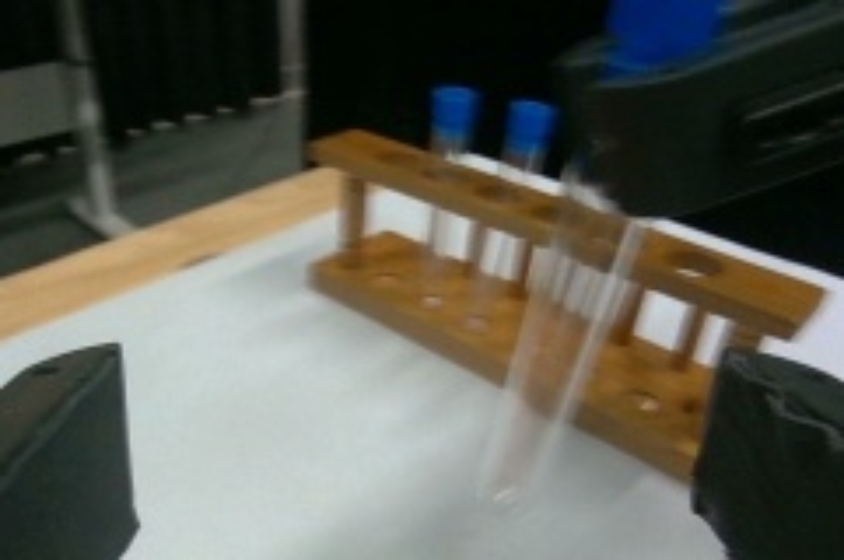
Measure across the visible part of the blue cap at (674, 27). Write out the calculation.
Real size ≈ 1.6 cm
Edge pixels: (612, 14), (714, 36)
Size in pixels = √((714 - 612)² + (36 - 14)²) = 104 px
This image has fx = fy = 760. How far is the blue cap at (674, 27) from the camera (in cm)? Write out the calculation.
Distance from the camera = focal length · real size / size in pixels = 760 · 1.6 / 104 = 11.7 cm
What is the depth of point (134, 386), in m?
0.360
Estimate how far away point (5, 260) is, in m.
1.731
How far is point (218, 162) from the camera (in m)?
2.243
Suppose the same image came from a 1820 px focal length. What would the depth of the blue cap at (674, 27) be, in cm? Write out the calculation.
Distance from the camera = focal length · real size / size in pixels = 1820 · 1.6 / 104 = 28.0 cm
